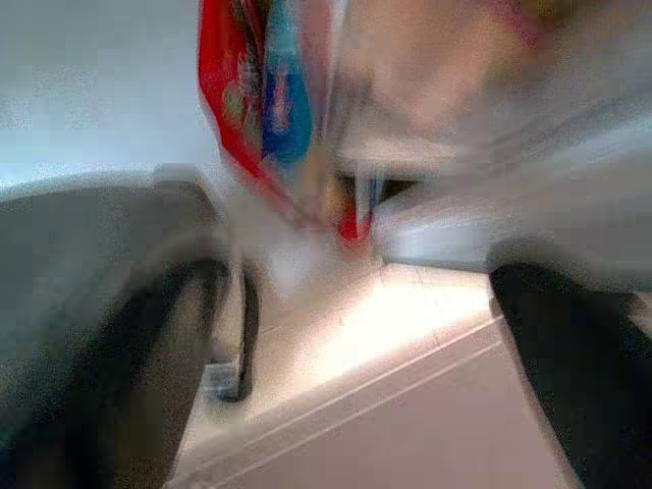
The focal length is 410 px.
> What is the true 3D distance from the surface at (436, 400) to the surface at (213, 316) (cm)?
58.8
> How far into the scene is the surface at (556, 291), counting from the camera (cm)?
8.1
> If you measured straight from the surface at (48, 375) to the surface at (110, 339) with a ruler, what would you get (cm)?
1.0
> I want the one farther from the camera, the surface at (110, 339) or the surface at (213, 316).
surface at (213, 316)
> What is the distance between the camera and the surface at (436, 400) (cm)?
60.6
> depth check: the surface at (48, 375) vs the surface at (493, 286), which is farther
surface at (493, 286)
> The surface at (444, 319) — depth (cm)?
61.6
